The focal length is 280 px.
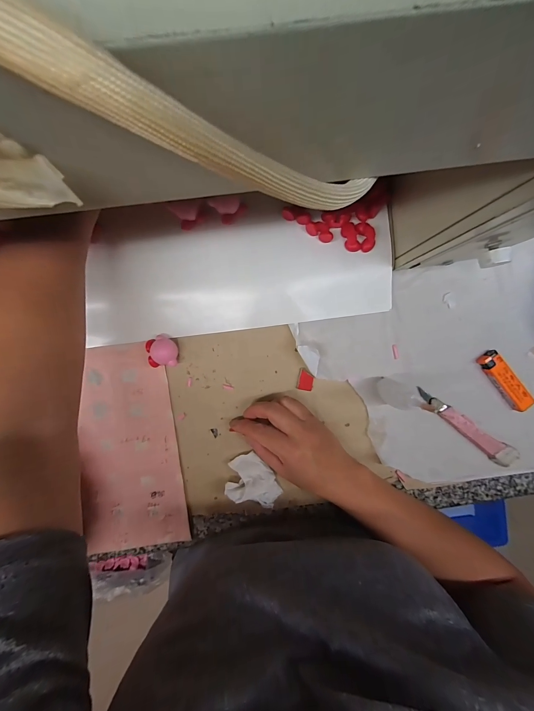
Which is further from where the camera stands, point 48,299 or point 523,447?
point 523,447

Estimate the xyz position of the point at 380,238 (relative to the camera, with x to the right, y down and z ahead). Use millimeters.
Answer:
(127, -130, 310)

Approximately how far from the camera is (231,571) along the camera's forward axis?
235mm

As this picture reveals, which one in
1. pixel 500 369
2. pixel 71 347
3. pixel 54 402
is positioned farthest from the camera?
pixel 500 369

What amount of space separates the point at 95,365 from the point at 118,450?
10.7cm

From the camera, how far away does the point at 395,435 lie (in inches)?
13.56

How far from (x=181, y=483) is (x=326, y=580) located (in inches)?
7.58

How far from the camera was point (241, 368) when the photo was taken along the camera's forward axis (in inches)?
13.18

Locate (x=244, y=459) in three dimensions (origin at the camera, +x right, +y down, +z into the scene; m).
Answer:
(-0.027, 0.125, 0.331)

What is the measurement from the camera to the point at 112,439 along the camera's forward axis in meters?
0.334

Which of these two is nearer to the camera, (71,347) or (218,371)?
(71,347)

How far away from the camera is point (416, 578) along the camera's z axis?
232mm

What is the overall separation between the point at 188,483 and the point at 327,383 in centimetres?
21.1

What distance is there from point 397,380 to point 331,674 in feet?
0.870

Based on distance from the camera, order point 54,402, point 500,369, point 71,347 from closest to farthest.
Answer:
point 54,402, point 71,347, point 500,369

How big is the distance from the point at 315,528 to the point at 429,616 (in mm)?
130

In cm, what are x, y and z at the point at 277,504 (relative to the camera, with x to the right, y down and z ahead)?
(1.3, 18.5, 34.5)

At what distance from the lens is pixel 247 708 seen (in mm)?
155

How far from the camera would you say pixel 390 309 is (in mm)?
331

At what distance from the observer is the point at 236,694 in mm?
159

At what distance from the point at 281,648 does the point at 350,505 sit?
0.497ft

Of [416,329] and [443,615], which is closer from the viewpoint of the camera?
[443,615]

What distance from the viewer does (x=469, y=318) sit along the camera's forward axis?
0.338 m
